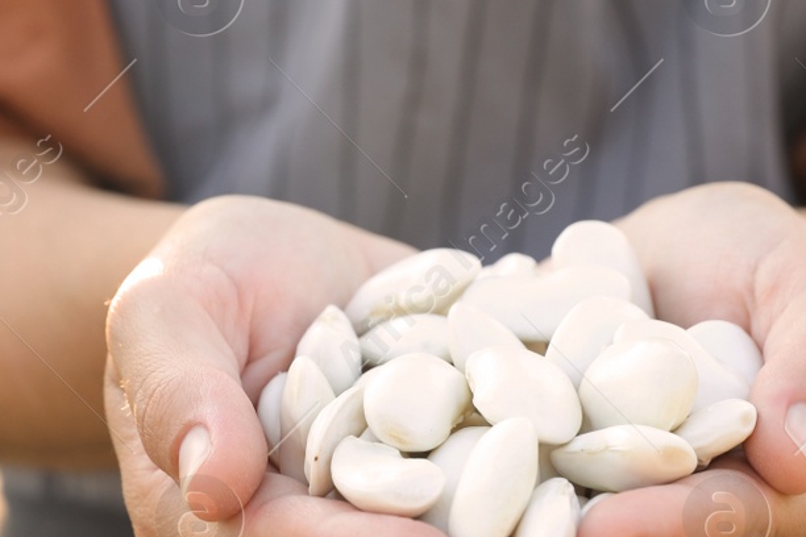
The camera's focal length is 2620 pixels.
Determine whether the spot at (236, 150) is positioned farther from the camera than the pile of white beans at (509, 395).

yep

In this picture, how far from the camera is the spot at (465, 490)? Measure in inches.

23.2 in

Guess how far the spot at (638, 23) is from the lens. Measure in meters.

0.724 m

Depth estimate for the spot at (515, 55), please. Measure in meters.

0.709 m

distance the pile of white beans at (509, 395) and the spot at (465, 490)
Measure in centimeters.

3.4 cm

